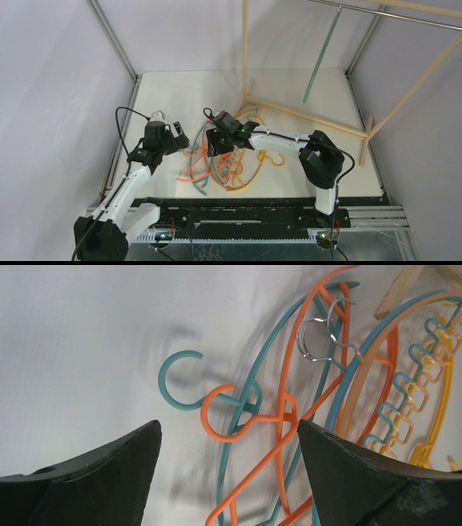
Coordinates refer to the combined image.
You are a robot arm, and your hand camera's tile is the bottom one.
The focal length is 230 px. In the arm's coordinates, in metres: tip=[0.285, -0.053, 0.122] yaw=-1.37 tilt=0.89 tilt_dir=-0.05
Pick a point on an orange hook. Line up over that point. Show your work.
Orange hook: at (204, 414)
Where the gripper would land: (204, 411)
Error right in the image ≈ 0.000 m
Error up in the image ≈ -0.003 m
Image right, in the arm's axes = (cos(yaw), sin(yaw)) = (cos(-1.37), sin(-1.37)) = (0.199, -0.980)
Image up, in the arm's axes = (-sin(yaw), cos(yaw)) = (0.980, 0.199)
Move = error right × image right + error up × image up = 0.000 × (0.199, -0.980) + (-0.003) × (0.980, 0.199) = (-0.003, -0.001) m
Target = tip + move = (0.285, -0.053) + (-0.003, -0.001) = (0.282, -0.054) m
Length of the move = √((-0.003)² + (-0.001)²) = 0.003 m
Lined up to begin with (within 0.02 m)? 0.003 < 0.02, so yes
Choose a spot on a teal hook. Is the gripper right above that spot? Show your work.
Teal hook: at (162, 380)
Where the gripper would land: (204, 411)
Error right in the image ≈ -0.040 m
Error up in the image ≈ 0.031 m
Image right, in the arm's axes = (cos(yaw), sin(yaw)) = (cos(-1.37), sin(-1.37)) = (0.199, -0.980)
Image up, in the arm's axes = (-sin(yaw), cos(yaw)) = (0.980, 0.199)
Move = error right × image right + error up × image up = -0.040 × (0.199, -0.980) + 0.031 × (0.980, 0.199) = (0.022, 0.045) m
Target = tip + move = (0.285, -0.053) + (0.022, 0.045) = (0.307, -0.008) m
Length of the move = √(0.022² + 0.045²) = 0.050 m
Lined up (within 0.02 m)? 0.050 ≥ 0.02, so no
